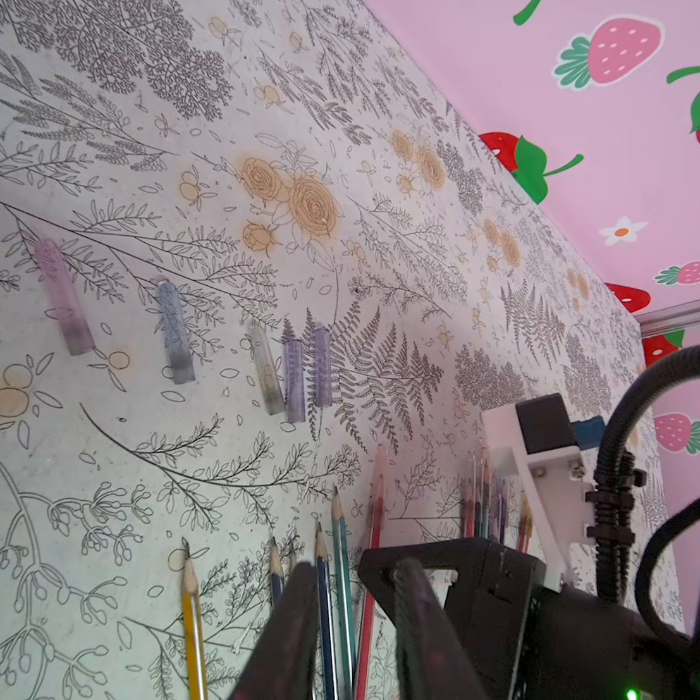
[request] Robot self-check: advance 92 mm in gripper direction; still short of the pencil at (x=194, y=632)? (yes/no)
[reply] no
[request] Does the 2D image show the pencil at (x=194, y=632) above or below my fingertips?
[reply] The pencil at (x=194, y=632) appears below the fingertips in the 2D image.
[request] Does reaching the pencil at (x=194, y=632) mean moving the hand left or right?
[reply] Easy: left.
